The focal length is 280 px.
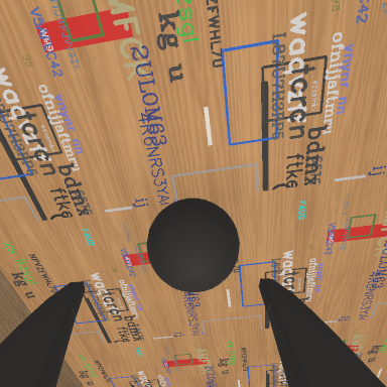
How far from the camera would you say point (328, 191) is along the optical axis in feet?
0.680

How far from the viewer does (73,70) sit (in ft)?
0.523

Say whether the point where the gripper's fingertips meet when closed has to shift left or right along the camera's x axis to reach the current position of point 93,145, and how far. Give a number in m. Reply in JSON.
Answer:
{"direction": "left", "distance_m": 0.057}

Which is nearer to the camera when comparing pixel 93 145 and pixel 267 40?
pixel 267 40

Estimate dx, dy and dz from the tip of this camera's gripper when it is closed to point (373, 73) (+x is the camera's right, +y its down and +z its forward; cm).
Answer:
(11.3, -11.1, 3.6)

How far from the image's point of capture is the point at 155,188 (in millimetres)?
202

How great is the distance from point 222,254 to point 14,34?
167 mm

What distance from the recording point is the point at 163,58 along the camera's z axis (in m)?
0.158

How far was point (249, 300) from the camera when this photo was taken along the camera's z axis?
27.0cm

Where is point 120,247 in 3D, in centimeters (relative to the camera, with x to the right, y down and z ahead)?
(-6.1, 4.5, 23.1)

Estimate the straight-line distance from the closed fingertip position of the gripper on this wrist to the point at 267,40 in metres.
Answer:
0.137

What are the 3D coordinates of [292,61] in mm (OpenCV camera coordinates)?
(56, -75, 161)

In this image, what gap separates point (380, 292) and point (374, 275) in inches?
1.00

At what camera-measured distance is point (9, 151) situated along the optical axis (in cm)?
18.4

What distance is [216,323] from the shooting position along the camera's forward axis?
0.944 feet

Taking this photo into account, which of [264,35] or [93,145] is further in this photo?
[93,145]

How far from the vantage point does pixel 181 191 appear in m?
0.204

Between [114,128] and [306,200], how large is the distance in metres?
0.145

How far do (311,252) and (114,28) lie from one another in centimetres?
21.7

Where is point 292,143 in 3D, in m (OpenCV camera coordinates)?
(0.065, -0.033, 0.187)

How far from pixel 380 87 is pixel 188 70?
114 mm

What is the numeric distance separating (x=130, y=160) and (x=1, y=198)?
0.103 m

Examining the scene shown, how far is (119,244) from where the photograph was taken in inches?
9.03
